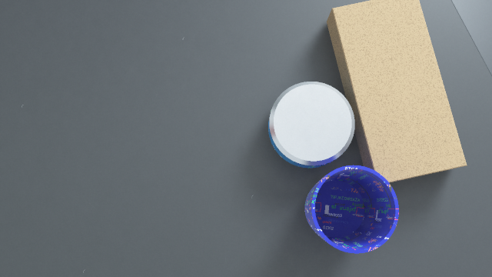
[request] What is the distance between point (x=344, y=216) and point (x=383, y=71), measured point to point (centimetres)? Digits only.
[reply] 15.1
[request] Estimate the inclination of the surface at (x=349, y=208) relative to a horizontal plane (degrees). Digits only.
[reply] 0
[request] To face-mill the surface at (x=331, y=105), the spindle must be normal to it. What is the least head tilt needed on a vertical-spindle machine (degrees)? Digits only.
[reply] 0
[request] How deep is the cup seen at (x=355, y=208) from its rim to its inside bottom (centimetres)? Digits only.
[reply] 8.7
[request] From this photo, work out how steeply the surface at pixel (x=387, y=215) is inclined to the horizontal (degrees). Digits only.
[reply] 88
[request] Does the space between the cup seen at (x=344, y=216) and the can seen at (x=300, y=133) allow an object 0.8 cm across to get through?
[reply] yes
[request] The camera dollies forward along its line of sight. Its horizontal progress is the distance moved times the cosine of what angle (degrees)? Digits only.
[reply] 81
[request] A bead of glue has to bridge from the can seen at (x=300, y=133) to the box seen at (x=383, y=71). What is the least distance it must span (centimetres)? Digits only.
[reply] 0.4
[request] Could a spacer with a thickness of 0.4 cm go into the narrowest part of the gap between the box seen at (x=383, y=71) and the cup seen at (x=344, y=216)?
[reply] yes
